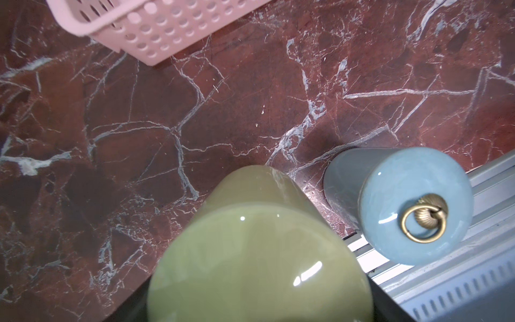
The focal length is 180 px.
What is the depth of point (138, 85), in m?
0.209
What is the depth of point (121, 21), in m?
0.131
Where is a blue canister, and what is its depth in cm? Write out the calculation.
Position in the image: (401, 192)
Edge pixels: (397, 149), (399, 263)
Apparent span = sqrt((399 - 397)^2 + (263 - 149)^2) = 114 px
True span: about 7.5 cm
Distance = focal length * true span / apparent span = 180 * 7.5 / 114 = 11.8 cm
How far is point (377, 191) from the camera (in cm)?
12.4
